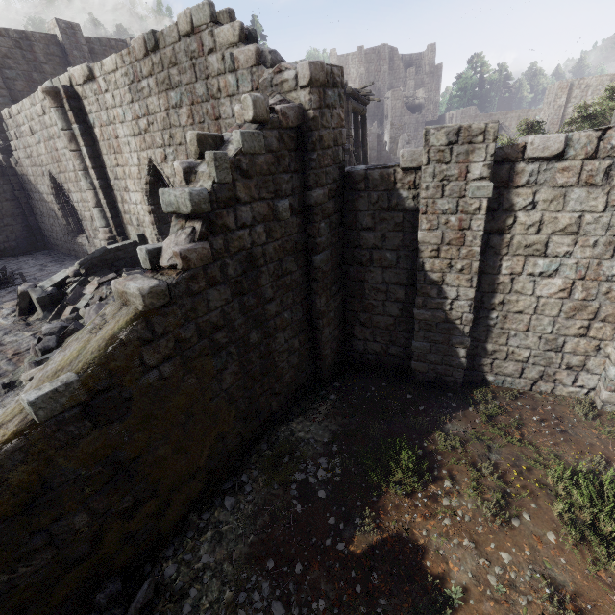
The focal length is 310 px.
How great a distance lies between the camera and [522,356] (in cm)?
783

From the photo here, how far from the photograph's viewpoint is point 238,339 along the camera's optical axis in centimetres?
609

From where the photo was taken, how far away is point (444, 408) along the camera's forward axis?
310 inches

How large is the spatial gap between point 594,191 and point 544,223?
35.2 inches

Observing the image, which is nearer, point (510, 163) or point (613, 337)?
point (510, 163)

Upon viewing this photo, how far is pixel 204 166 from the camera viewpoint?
504cm

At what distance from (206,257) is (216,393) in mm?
2598

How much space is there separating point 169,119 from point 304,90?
4670 millimetres

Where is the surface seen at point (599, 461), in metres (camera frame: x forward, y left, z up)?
(6.15, -5.84, -3.09)

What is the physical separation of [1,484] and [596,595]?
7.85 m

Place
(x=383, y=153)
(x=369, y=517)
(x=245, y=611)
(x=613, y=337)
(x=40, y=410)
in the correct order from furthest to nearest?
(x=383, y=153) > (x=613, y=337) > (x=369, y=517) > (x=245, y=611) > (x=40, y=410)

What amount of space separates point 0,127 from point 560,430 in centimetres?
2660

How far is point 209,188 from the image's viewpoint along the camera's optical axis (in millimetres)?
4879

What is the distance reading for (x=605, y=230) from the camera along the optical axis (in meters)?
6.10

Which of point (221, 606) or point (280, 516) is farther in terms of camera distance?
point (280, 516)

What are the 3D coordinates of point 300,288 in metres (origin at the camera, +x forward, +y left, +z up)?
(7.43, 0.17, 0.45)

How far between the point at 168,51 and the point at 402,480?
11.2m

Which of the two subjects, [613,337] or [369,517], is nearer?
[369,517]

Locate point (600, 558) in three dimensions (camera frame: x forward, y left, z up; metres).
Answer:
(4.74, -4.51, -3.88)

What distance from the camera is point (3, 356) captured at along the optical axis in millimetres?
7707

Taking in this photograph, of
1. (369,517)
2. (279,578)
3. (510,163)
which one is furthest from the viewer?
(510,163)

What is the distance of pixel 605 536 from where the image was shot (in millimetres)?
5023

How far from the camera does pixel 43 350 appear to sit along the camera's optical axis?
7109 millimetres
